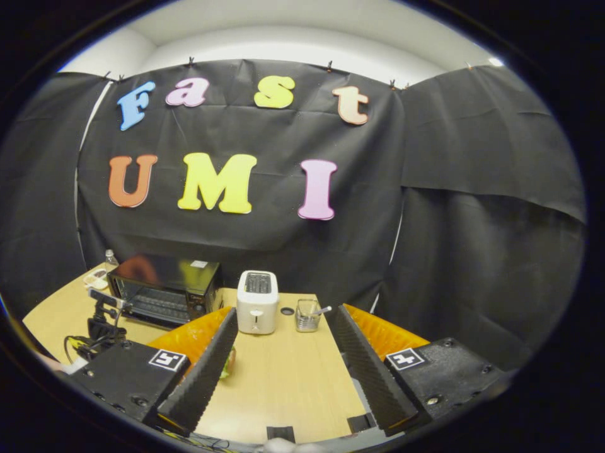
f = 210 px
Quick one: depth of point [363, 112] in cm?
Approx. 93.0 centimeters.
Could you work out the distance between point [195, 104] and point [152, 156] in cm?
Approx. 38.3 centimeters.
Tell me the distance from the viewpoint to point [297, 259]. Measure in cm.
Approx. 93.1 centimeters.
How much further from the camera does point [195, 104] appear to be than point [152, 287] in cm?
Approx. 34.3 centimeters.
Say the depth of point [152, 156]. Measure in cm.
Approx. 75.4 centimeters.
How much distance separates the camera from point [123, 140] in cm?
Approx. 68.5 centimeters.
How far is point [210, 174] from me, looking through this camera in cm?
Approx. 84.1 centimeters.
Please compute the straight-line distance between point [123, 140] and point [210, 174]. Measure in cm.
Approx. 63.8 centimeters.
